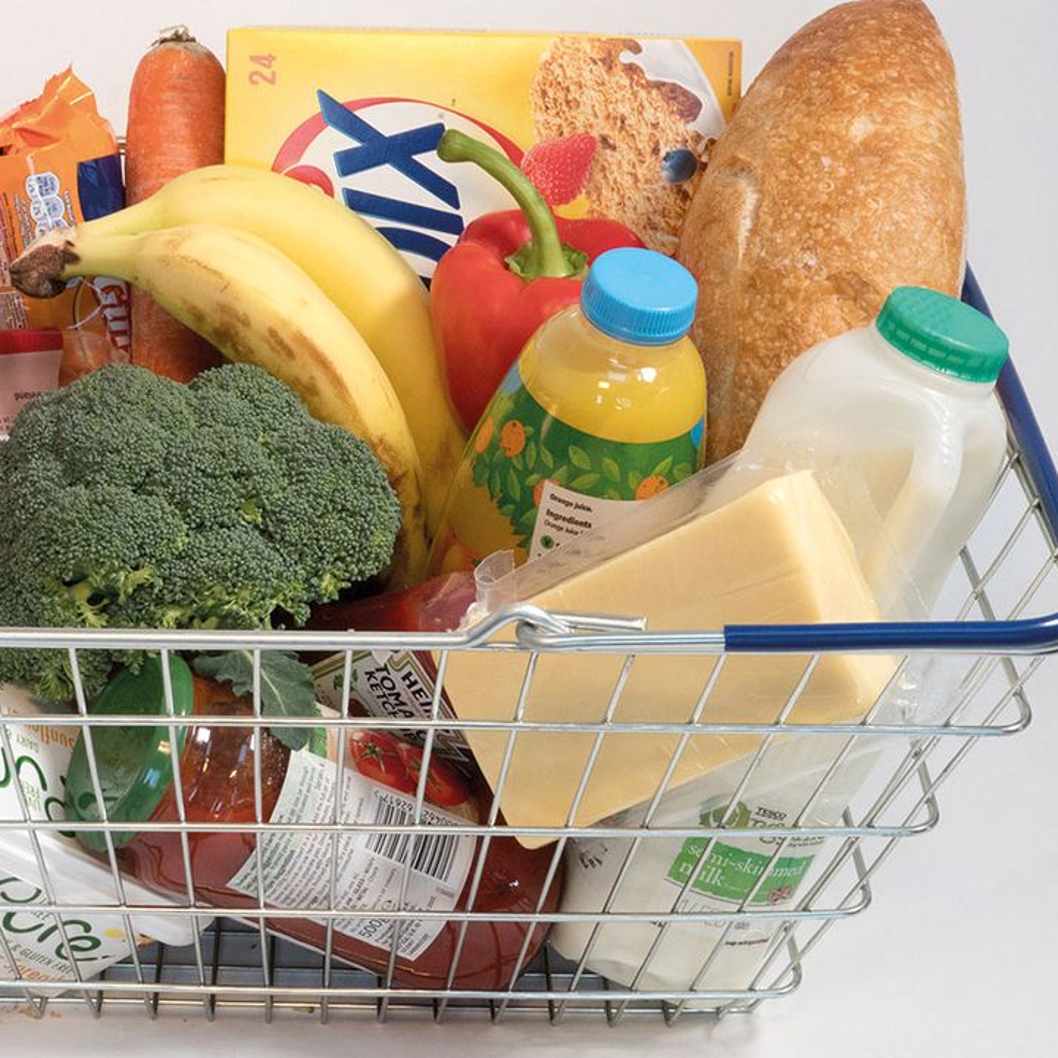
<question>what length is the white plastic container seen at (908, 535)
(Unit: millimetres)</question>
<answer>210 millimetres</answer>
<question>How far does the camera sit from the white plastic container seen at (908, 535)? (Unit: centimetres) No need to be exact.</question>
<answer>57 centimetres</answer>
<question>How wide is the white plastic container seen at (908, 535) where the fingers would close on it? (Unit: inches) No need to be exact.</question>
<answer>3 inches</answer>
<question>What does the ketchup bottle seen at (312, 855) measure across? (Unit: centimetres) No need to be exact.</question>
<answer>7 centimetres</answer>
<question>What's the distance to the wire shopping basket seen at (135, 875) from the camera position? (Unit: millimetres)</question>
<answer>619 millimetres</answer>
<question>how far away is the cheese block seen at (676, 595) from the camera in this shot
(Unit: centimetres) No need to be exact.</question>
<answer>55 centimetres</answer>
